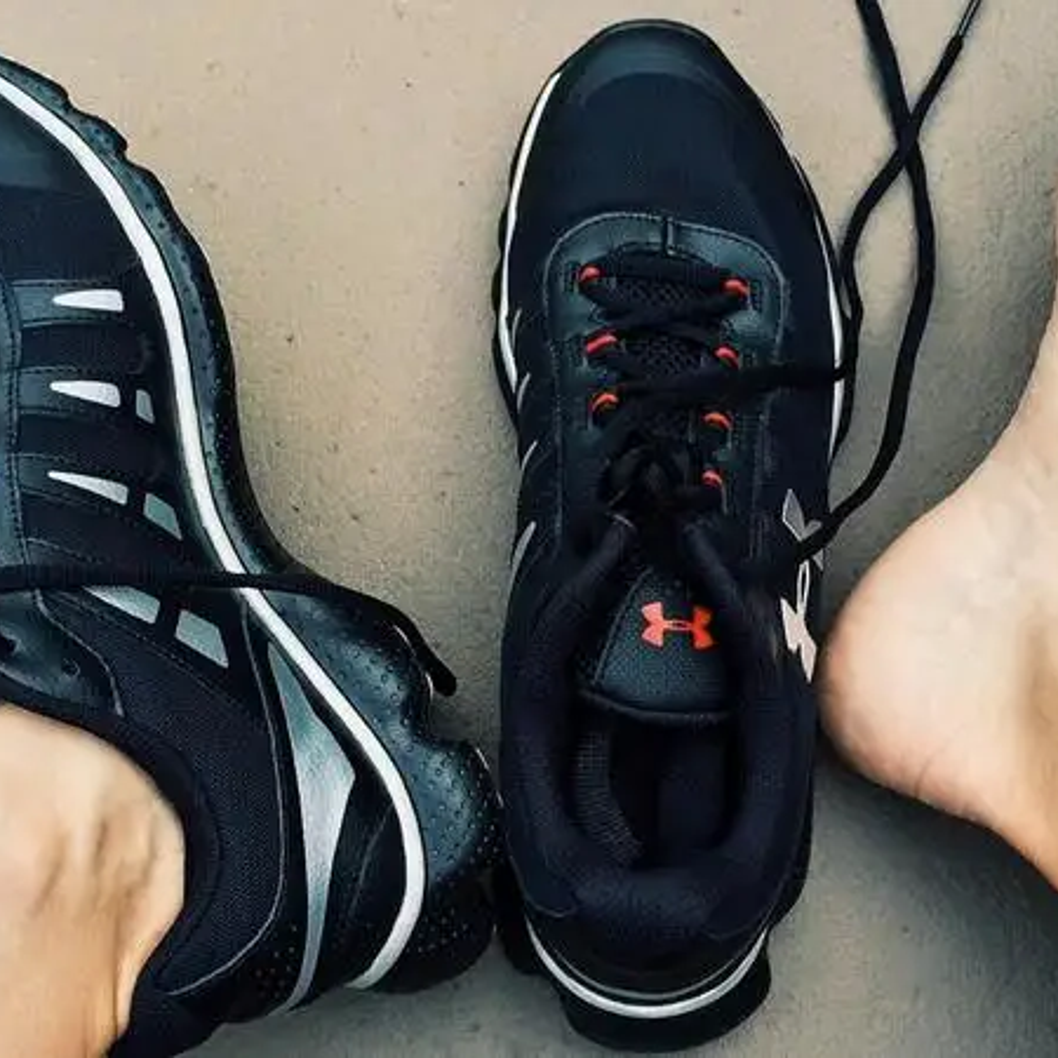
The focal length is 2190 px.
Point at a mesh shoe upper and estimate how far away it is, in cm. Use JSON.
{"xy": [678, 525], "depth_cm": 59.0}
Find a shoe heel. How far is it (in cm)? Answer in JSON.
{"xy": [450, 864], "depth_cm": 59.1}
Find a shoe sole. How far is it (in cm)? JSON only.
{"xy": [245, 544], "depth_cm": 63.1}
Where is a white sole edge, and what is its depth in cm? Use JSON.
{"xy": [212, 513], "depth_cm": 63.1}
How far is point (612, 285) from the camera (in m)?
0.654
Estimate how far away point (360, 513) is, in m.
0.673
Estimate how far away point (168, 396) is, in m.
0.638
